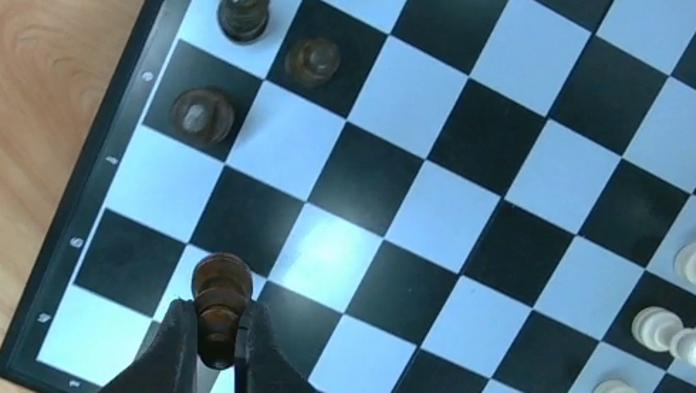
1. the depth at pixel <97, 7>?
20.9 centimetres
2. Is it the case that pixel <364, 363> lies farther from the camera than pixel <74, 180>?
yes
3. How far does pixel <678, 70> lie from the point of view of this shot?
23.7 centimetres
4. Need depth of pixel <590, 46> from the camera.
22.9 centimetres
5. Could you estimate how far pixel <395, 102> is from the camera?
21.8 centimetres
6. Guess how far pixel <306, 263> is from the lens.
22.1 centimetres
